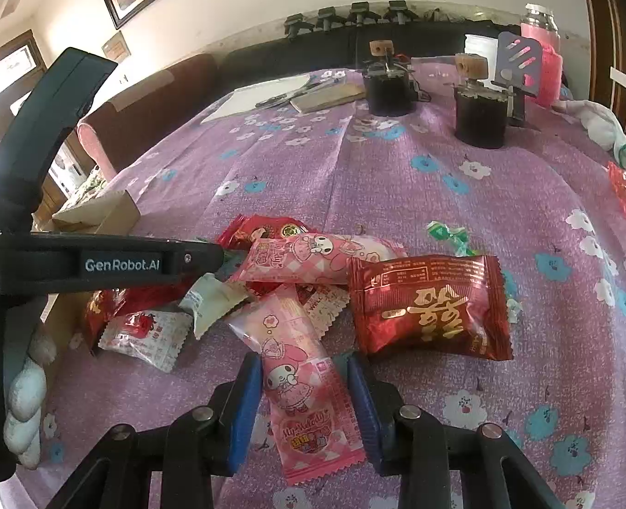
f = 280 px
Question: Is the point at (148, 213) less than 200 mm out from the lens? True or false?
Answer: False

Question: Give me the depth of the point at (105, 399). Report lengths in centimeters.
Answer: Roughly 13.2 cm

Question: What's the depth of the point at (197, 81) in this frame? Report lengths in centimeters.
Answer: Roughly 139.0 cm

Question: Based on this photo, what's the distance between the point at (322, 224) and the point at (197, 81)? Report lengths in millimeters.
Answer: Roughly 1735 mm

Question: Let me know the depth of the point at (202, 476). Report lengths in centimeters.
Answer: Roughly 4.8 cm

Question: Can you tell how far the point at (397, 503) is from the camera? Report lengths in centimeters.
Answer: Roughly 7.6 cm

